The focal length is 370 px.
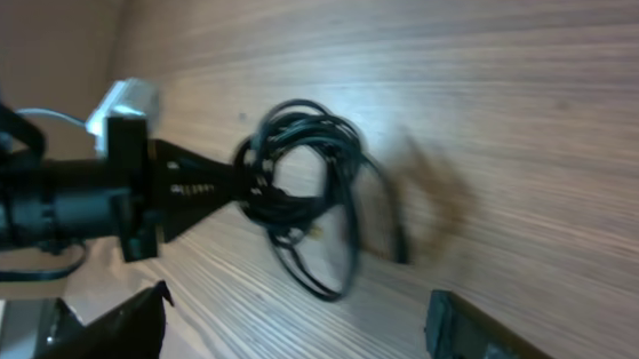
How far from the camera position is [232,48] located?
0.524m

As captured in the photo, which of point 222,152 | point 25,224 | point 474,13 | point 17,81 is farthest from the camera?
point 17,81

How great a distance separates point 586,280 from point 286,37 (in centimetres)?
38.7

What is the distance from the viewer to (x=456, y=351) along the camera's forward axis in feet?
0.278

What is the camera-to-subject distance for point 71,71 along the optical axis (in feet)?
2.468

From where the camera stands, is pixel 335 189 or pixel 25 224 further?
pixel 335 189

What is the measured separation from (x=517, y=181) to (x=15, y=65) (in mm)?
866

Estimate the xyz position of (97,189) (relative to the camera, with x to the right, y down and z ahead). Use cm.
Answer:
(-14.1, 0.6, 22.7)

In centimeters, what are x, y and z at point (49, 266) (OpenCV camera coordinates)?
(-59.6, 19.3, 78.8)

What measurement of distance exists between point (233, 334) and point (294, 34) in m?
0.377

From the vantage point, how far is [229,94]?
51.7 cm

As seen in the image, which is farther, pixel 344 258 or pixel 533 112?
pixel 344 258

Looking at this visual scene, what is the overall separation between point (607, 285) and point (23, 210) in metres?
0.367

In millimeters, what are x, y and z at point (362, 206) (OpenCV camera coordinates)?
(42, 26, 364)

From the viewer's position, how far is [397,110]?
0.352m

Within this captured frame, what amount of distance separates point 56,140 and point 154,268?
41.0 cm

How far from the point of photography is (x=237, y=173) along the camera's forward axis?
289mm

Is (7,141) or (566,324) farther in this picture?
(566,324)

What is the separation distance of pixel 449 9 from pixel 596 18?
109 mm

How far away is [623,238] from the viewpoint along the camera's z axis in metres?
0.244

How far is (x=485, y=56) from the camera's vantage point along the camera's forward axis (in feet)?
1.011

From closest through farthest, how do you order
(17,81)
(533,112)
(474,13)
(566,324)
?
1. (566,324)
2. (533,112)
3. (474,13)
4. (17,81)

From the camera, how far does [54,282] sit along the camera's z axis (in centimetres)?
80.6
